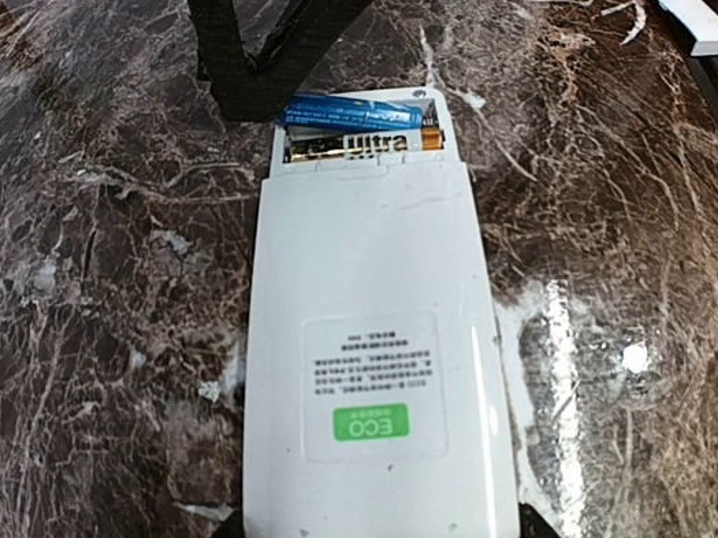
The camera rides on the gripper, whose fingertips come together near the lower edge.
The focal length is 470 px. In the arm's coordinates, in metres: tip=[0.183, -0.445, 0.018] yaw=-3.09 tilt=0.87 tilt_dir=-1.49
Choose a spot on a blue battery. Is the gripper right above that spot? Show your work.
Blue battery: pixel (324, 111)
Spot straight below the gripper: (384, 532)
Error right in the picture ~ -0.014 m
Error up in the picture ~ 0.108 m
Picture right, in the arm's axes = (cos(yaw), sin(yaw)) = (cos(-3.09), sin(-3.09)) = (-0.999, -0.052)
Picture up, in the arm's axes = (-sin(yaw), cos(yaw)) = (0.052, -0.999)
Move = error right * picture right + error up * picture up = -0.014 * (-0.999, -0.052) + 0.108 * (0.052, -0.999) = (0.020, -0.107) m
Goal = tip + move = (0.183, -0.445) + (0.020, -0.107) = (0.203, -0.552) m
Length of the move = sqrt(0.020**2 + (-0.107)**2) = 0.109 m
Lined up (within 0.02 m)? 0.109 >= 0.02, so no
